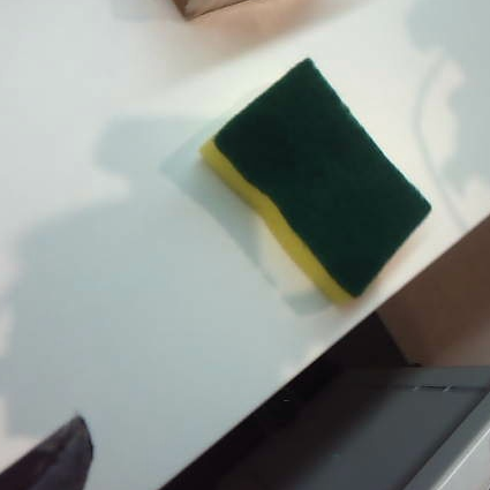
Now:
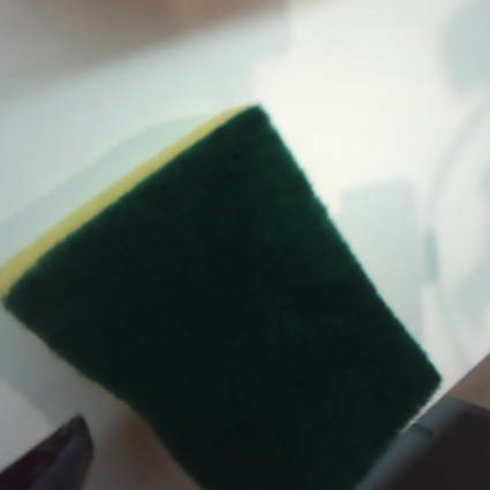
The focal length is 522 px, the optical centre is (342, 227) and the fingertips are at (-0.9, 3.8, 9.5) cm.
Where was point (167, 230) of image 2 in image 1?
[274, 115]
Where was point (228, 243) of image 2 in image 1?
[302, 122]
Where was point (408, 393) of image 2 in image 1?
[413, 213]
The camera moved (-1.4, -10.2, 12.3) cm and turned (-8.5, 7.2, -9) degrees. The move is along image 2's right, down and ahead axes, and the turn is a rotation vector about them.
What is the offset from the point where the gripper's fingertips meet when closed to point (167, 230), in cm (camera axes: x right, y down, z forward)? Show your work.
Match in image 1: (274, 115)
Lens distortion: small
Corrected for the turn = (274, 115) rotated by (8.5, -7.2, 9) degrees = (227, 12)
Shift in y = 12 − 230 = -218 px
Pixels from centre = 12 − 227 = -215 px
Depth = (focal length × move down − pixels from centre × move ahead) ÷ shift = (522 × (-10.2) − (-215) × 12.3) ÷ (-218) = (-5324.4 − (-2644.5)) ÷ (-218) = -2679.9 ÷ (-218) = 12.3 cm
Right of the camera = (x − centre x) × depth ÷ focal length = (167 − 342) × 12.3 ÷ 522 = -4.1 cm
Down from the camera = (y − centre y) × depth ÷ focal length = (230 − 227) × 12.3 ÷ 522 = 0.1 cm
Offset = (right, down, depth) − fingertips = (-4.1, 0.1, 12.3) − (-0.9, 3.8, 9.5) = (-3.2, -3.7, 2.8) cm
If I closed now, would that point be between the fingertips? no
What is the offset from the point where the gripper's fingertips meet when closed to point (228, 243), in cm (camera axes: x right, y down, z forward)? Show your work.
Match in image 1: (302, 122)
Lens distortion: small
Corrected for the turn = (302, 122) rotated by (8.5, -7.2, 9) degrees = (256, 25)
Shift in y = 25 − 243 = -218 px
Pixels from centre = 25 − 227 = -202 px
Depth = (focal length × move down − pixels from centre × move ahead) ÷ shift = (522 × (-10.2) − (-202) × 12.3) ÷ (-218) = (-5324.4 − (-2484.6)) ÷ (-218) = -2839.8 ÷ (-218) = 13.0 cm
Right of the camera = (x − centre x) × depth ÷ focal length = (228 − 342) × 13.0 ÷ 522 = -2.8 cm
Down from the camera = (y − centre y) × depth ÷ focal length = (243 − 227) × 13.0 ÷ 522 = 0.4 cm
Offset = (right, down, depth) − fingertips = (-2.8, 0.4, 13.0) − (-0.9, 3.8, 9.5) = (-1.9, -3.4, 3.5) cm
If I closed now, would that point be between the fingertips? no
